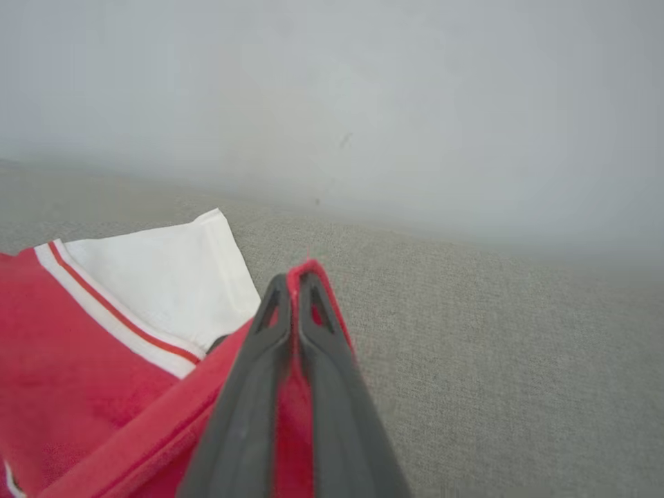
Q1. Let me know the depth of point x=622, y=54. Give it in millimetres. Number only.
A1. 266

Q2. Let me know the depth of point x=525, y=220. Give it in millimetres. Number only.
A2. 374

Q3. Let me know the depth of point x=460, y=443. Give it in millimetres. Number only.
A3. 180

